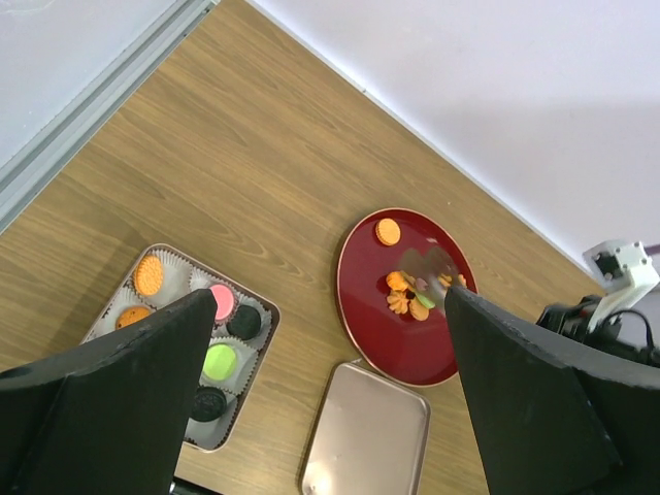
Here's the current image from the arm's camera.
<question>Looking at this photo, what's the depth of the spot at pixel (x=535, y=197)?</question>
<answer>88.8 centimeters</answer>
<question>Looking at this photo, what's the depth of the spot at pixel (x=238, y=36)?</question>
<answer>68.0 centimeters</answer>
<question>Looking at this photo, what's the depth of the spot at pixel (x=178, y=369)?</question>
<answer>11.5 centimeters</answer>
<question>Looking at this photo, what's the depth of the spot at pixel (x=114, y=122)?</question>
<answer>53.4 centimeters</answer>
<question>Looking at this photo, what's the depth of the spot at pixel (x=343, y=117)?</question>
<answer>74.6 centimeters</answer>
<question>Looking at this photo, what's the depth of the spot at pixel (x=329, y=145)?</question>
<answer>70.8 centimeters</answer>
